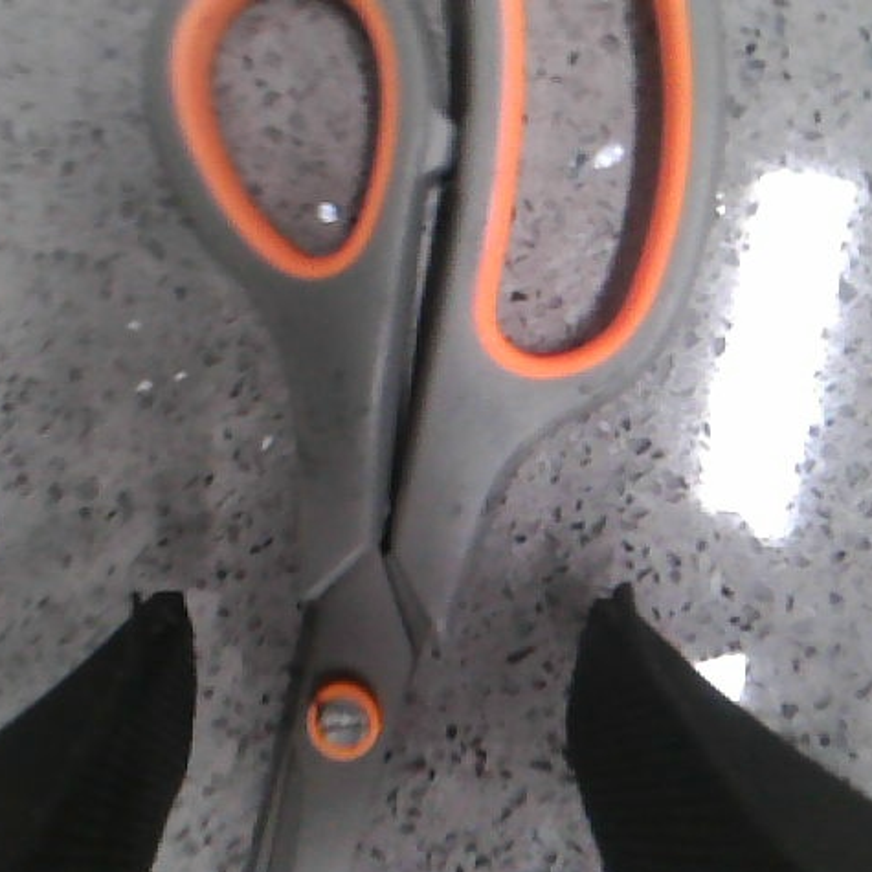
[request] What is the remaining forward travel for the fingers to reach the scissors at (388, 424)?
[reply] 1.6 centimeters
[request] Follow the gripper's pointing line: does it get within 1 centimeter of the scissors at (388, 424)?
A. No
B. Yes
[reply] A.
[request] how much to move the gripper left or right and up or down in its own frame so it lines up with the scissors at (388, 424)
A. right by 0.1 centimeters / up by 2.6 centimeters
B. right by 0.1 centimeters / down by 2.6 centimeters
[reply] A.
